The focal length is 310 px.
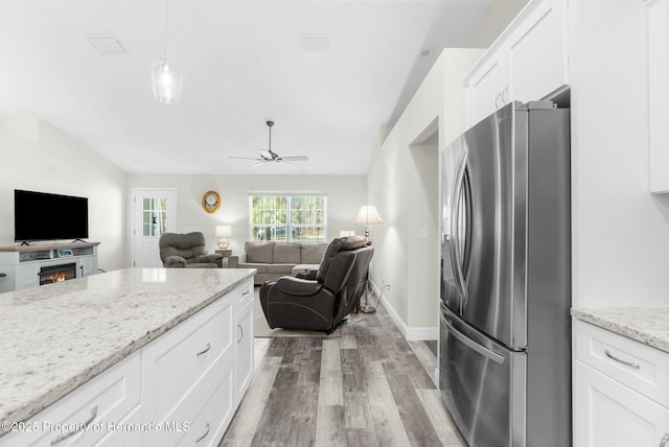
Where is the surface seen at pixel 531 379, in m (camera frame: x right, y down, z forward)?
(0.80, 0.64, 1.27)

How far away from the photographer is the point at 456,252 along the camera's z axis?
1.76 meters

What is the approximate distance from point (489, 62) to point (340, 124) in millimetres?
3567

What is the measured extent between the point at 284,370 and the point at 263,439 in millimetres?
802

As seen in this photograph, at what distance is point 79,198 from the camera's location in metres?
5.55

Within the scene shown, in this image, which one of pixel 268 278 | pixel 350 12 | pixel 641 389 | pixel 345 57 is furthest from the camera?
pixel 268 278

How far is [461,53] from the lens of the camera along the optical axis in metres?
2.36

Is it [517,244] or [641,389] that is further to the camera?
[517,244]

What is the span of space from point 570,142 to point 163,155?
681cm

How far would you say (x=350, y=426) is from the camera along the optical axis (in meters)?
1.78

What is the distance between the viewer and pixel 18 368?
0.64 metres

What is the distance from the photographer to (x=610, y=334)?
1.06m

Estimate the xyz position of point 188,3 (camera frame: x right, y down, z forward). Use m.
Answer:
(-1.40, -2.11, 2.98)

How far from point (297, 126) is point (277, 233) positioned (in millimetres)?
2882

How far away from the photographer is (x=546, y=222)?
1289 millimetres

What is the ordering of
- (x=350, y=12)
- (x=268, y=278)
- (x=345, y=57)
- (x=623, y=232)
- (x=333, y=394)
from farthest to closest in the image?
(x=268, y=278)
(x=345, y=57)
(x=350, y=12)
(x=333, y=394)
(x=623, y=232)

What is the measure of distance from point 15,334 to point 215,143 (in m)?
5.57

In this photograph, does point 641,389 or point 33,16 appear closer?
point 641,389

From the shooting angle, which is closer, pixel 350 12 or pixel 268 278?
pixel 350 12

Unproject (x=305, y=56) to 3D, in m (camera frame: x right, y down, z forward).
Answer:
(-0.34, -1.97, 3.68)

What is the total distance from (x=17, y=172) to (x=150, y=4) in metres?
3.73

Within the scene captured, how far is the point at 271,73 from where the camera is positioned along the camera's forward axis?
4.00m

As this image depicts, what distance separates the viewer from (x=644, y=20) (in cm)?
122
